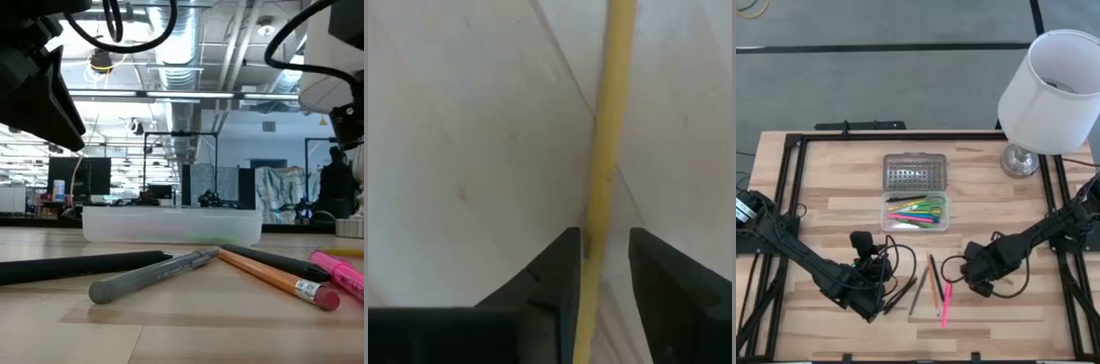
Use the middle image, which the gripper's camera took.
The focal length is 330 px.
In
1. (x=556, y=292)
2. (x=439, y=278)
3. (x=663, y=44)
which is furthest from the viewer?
(x=439, y=278)

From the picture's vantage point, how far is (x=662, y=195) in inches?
4.23

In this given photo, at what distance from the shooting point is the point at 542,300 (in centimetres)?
6.1

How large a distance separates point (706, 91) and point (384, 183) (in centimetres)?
10.6

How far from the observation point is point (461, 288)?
117 mm

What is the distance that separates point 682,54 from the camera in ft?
0.318

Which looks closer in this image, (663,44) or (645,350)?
(663,44)

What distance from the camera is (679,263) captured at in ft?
0.249

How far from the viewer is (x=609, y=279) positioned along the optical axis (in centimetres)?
11.5

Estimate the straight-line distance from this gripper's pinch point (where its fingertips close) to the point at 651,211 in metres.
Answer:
0.019

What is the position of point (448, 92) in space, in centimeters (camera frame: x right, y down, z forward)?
(-3.0, -2.7, 10.2)

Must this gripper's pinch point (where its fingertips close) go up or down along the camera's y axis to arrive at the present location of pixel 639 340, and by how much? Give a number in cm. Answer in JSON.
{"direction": "down", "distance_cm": 4.1}

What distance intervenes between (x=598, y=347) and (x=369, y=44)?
12.7cm

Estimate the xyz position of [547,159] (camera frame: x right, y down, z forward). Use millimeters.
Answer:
(-1, -7, 106)

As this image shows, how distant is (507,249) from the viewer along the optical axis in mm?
113

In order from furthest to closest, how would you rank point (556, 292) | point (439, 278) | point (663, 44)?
point (439, 278) > point (663, 44) > point (556, 292)

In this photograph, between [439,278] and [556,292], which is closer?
[556,292]

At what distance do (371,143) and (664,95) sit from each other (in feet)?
0.303

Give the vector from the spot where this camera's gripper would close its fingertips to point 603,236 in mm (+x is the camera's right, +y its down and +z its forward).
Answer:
(0, -1, 2)

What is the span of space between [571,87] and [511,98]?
0.062 feet

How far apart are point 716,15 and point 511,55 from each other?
0.062 meters

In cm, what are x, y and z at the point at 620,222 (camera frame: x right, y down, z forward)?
(2.4, 1.4, 11.0)

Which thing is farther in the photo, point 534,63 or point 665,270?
point 534,63

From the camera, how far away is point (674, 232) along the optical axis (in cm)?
11.0

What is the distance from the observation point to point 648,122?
0.335 feet

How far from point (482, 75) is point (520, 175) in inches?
1.28

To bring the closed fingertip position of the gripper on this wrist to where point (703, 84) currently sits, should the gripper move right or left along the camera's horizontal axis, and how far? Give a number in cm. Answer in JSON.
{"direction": "right", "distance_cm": 2.9}
